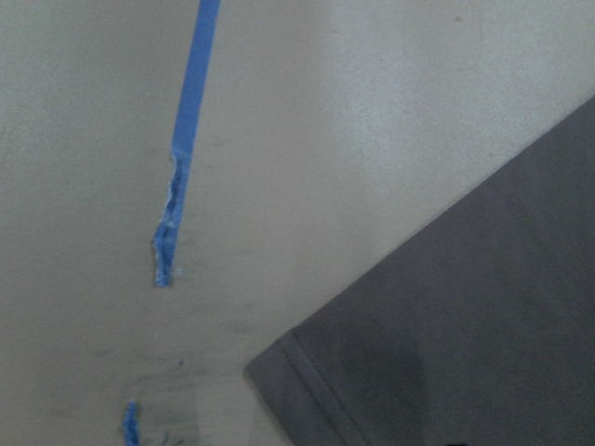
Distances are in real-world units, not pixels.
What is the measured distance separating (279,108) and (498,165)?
0.10 meters

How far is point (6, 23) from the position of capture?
0.679ft

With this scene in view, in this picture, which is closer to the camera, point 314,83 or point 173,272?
point 173,272

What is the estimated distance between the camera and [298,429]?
16.5 centimetres

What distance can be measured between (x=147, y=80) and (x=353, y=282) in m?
0.13

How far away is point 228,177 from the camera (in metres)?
0.19

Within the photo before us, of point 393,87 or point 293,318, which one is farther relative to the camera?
point 393,87

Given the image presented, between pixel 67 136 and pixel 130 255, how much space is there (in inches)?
2.51

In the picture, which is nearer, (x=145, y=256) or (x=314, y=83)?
(x=145, y=256)

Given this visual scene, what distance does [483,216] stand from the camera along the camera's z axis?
187 mm

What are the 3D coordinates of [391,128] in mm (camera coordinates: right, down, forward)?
(43, -44, 196)

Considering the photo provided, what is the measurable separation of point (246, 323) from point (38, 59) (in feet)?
0.52

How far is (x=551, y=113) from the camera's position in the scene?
199 mm

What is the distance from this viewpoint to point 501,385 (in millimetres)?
170

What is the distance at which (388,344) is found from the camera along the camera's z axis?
17.3 centimetres

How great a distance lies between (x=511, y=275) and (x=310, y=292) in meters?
0.09

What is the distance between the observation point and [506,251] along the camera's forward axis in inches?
7.22

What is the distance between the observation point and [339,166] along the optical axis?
19.1 centimetres

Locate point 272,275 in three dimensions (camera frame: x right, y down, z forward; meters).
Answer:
(-0.010, 0.021, 0.179)

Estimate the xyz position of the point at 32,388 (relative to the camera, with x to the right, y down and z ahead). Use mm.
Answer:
(-103, 64, 167)

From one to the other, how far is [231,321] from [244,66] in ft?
0.38
